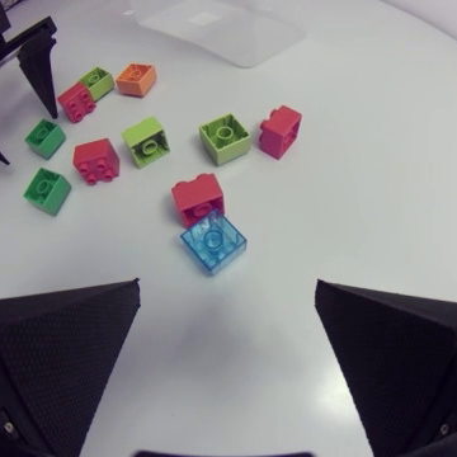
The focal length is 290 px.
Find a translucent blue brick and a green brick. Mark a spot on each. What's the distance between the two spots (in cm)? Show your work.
Translucent blue brick: at (215, 241), depth ≈ 18.7 cm
Green brick: at (48, 189), depth ≈ 21.1 cm
Gap across the image ≈ 15.0 cm
Depth gap = 21.1 − 18.7 = 2.4 cm
Straight-line distance = √(gap across the image² + depth gap²) = √(15.0² + 2.4²) = 15.2 cm
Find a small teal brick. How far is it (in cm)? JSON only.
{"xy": [46, 137], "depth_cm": 24.1}
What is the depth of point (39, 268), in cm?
19.9
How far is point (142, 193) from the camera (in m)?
0.228
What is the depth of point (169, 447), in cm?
14.4
